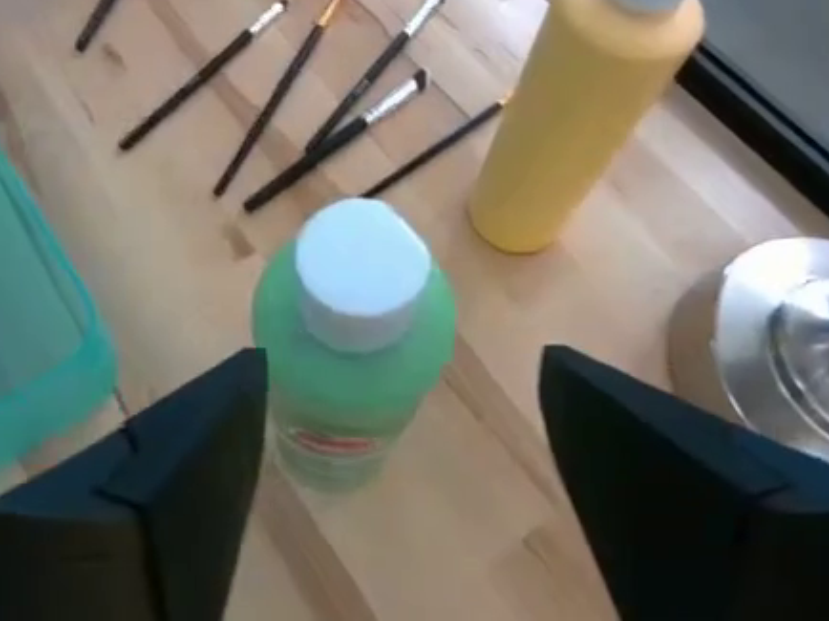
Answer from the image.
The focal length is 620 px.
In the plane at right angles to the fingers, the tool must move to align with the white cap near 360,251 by 1.0cm left and 1.6cm up.
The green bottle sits 2.0cm from the gripper's fingertips.
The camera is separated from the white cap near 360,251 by 12.4cm.
